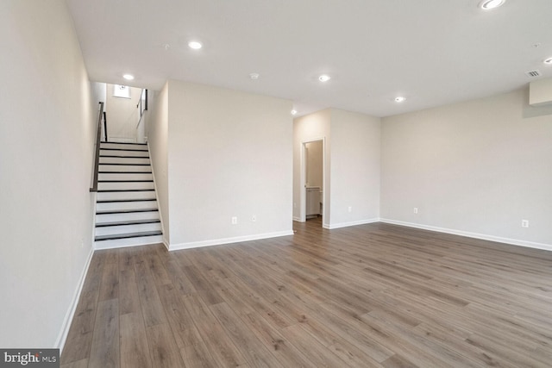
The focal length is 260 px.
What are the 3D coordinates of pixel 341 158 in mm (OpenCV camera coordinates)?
(1556, -610, 6035)

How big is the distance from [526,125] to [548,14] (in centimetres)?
278

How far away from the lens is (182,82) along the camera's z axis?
4.15 m

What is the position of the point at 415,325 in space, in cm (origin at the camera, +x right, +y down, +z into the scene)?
(114, 116, 210)

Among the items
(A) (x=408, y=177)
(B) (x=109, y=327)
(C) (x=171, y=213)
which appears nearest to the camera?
(B) (x=109, y=327)

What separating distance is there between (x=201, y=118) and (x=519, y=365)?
4503mm

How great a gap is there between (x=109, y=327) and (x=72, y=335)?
243 millimetres

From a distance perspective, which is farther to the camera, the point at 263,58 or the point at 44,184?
the point at 263,58

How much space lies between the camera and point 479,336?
196 centimetres

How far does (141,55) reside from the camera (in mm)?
3270

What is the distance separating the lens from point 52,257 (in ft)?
5.69

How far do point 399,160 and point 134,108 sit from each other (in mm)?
8766

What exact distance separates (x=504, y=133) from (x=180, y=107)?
5.73 metres

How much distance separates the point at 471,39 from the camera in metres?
2.81

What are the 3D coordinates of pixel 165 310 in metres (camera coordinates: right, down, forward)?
(-1.00, 1.15, 2.31)

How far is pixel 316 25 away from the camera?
8.46ft

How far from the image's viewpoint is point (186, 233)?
4227 millimetres

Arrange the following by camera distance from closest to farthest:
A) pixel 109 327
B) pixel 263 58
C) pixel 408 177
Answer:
pixel 109 327 → pixel 263 58 → pixel 408 177

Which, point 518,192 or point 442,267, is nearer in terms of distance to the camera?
point 442,267

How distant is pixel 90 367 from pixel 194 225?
2.72 meters

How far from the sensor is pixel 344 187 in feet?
20.1

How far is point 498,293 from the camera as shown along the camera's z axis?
2680mm
